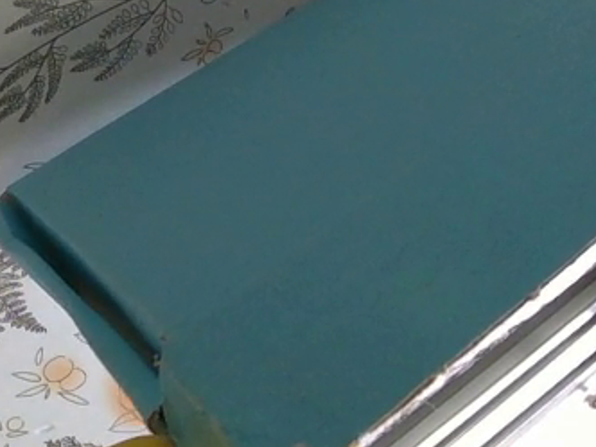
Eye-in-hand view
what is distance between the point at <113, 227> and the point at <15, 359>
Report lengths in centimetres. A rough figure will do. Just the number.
12
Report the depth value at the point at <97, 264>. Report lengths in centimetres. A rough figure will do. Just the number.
12
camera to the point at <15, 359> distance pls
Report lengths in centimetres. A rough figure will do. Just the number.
23
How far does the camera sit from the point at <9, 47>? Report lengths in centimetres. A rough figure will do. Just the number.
19
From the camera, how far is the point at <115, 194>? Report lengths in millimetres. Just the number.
147
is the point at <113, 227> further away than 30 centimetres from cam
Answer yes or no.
no
